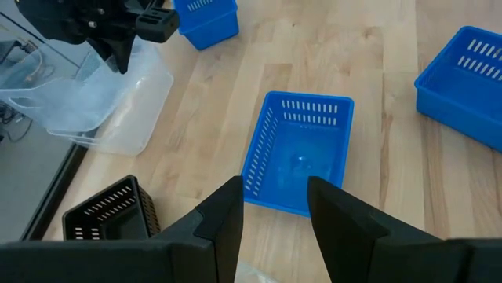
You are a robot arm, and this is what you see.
Q: To reach the blue basket at 459,82 from the image centre, should the gripper move towards or away from the image's left edge?
Options: towards | away from
A: away from
Q: Which side of the photo is the black basket at 114,216 on, left or right?
Options: right | left
A: left
